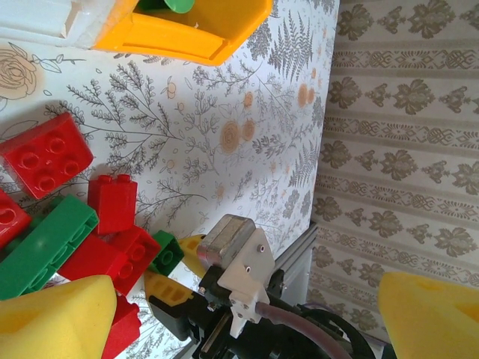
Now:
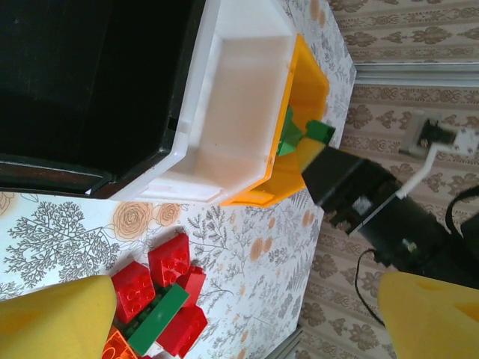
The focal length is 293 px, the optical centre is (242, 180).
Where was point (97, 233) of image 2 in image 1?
out of view
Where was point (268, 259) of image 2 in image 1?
[253, 150]
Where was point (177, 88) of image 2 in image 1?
out of view
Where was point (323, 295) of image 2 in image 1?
[337, 187]
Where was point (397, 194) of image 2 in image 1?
moved
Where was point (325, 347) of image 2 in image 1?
[343, 240]
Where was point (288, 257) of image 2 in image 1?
[284, 147]
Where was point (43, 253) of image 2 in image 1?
out of view
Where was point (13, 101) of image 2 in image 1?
out of view
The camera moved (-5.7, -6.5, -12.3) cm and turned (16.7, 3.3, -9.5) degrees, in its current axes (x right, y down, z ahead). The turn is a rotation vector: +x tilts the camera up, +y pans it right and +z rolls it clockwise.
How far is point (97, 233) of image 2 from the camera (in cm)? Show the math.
In image 1: out of view, so can't triangulate
Estimated depth ≈ 22.7 cm
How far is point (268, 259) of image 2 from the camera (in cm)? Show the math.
In image 1: (253, 150)
Lens distortion: small
Corrected for the turn = (253, 150) rotated by (-16.7, -3.3, 9.5) degrees = (234, 237)
Parallax in x = 234 - 268 = -34 px
Pixels from centre = 234 - 242 = -8 px
Depth = (focal length · move right - pixels from centre · move ahead) / parallax = (293 · (-5.7) - (-8) · (-12.3)) / (-34) = (-1670.1 - 98.4) / (-34) = -1768.5 / (-34) = 52.0 cm
